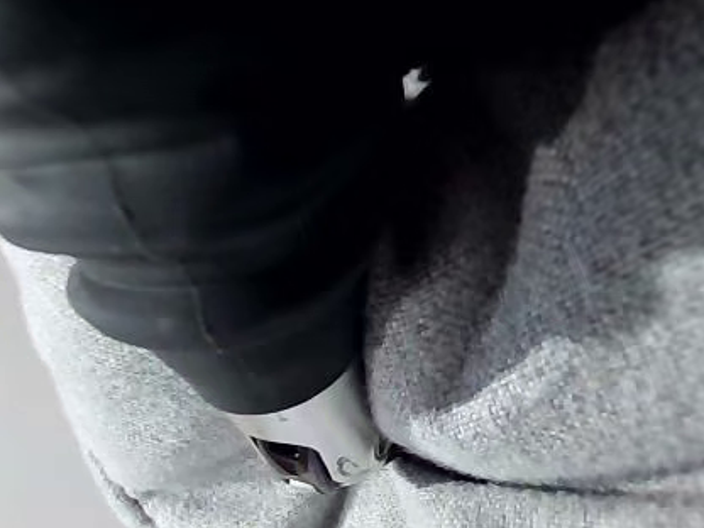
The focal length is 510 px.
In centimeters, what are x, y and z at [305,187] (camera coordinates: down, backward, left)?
(-0.9, -6.3, 0.5)

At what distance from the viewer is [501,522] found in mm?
69

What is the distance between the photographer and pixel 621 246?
63 mm

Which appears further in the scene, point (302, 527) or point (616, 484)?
point (302, 527)

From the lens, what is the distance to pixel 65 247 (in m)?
0.07

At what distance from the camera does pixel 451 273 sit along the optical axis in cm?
6.8

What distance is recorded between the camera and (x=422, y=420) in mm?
70

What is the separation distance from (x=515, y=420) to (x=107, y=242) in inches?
2.17

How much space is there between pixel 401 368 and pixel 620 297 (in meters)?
0.03

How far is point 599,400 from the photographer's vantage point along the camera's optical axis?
61mm

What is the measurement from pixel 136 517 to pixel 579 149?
0.12m

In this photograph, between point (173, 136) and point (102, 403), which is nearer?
point (173, 136)

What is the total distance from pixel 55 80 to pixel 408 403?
0.05 meters

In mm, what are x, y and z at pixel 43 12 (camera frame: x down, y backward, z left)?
(-19, -43, 23)

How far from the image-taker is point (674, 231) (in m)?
0.06

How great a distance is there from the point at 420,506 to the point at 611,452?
3.7 centimetres

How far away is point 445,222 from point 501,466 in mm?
34

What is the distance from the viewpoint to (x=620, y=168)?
0.207ft

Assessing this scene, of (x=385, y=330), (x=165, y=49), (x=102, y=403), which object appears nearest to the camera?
(x=165, y=49)

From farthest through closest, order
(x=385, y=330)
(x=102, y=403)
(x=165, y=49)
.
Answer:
(x=102, y=403) → (x=385, y=330) → (x=165, y=49)

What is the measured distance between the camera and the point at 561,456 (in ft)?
0.21

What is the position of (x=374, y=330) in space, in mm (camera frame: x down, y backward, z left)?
(10, -72, -3)
